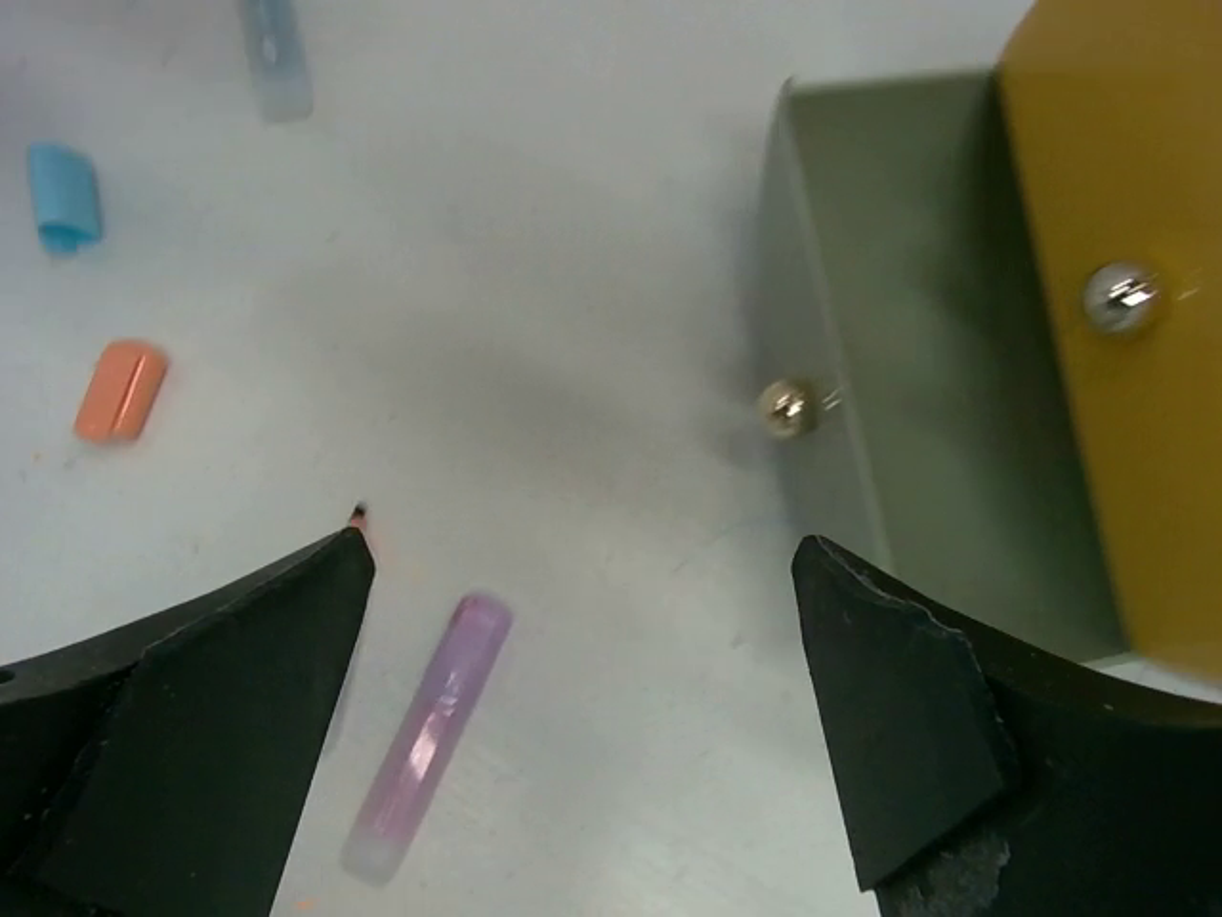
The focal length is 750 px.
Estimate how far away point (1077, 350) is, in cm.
23.9
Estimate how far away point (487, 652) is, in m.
0.30
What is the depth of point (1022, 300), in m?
0.32
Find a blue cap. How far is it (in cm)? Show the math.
Position in the image: (62, 172)
Endpoints: (57, 143), (73, 251)
Size in the image = √((73 - 57)² + (251 - 143)²) = 109 px
Real size ≈ 4.5 cm
Depth = focal length × real size / size in the image = 750 × 4.5 / 109 = 31.0 cm
